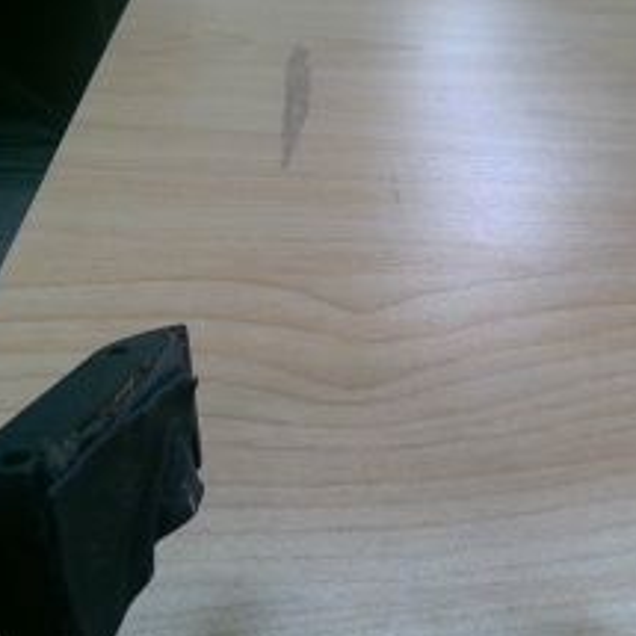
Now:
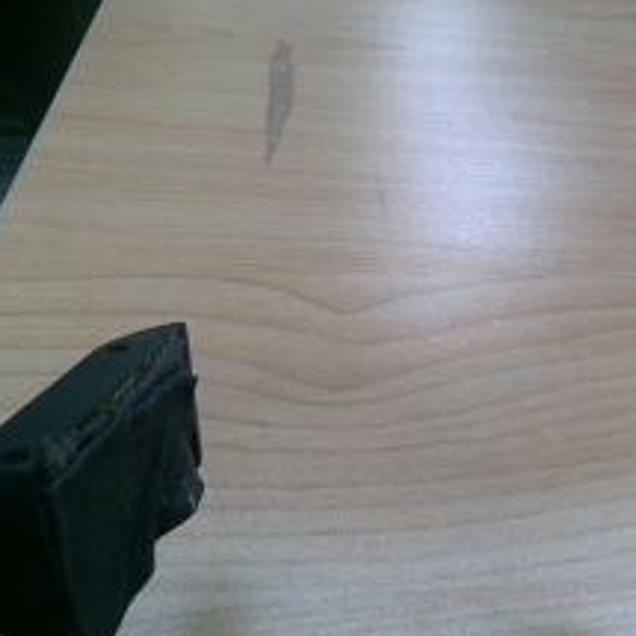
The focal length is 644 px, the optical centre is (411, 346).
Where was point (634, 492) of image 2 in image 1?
out of view
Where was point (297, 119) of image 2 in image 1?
[313, 122]
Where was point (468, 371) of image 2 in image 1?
[483, 368]
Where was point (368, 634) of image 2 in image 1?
[382, 629]
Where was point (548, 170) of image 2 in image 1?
[564, 166]
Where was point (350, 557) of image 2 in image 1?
[365, 554]
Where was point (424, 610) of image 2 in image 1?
[438, 606]
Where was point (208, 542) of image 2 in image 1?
[224, 539]
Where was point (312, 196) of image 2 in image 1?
[327, 198]
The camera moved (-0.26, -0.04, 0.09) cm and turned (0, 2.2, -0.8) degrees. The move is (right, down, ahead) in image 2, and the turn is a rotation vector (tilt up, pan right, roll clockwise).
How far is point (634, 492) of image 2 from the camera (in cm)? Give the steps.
Match in image 1: out of view, so can't triangulate
Depth ≈ 13.9 cm
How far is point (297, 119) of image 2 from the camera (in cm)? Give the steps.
Match in image 1: (313, 122)
Lens distortion: small
With the camera's turn undone = (313, 122) rotated by (0, -2.2, 0.8) degrees = (291, 119)
Disparity in x = 291 − 297 = -6 px, too small to triangulate
Depth ≈ 22.7 cm
